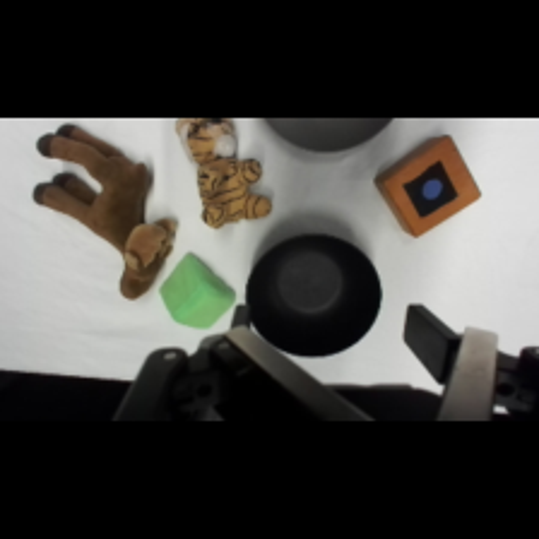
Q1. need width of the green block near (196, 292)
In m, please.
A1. 0.097 metres

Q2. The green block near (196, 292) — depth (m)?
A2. 0.406 metres

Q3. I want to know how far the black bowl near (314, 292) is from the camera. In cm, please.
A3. 44.4 centimetres

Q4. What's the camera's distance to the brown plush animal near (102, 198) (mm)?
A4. 365 millimetres

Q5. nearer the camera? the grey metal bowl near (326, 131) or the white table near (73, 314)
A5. the grey metal bowl

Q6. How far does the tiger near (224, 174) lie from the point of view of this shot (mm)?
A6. 346 millimetres

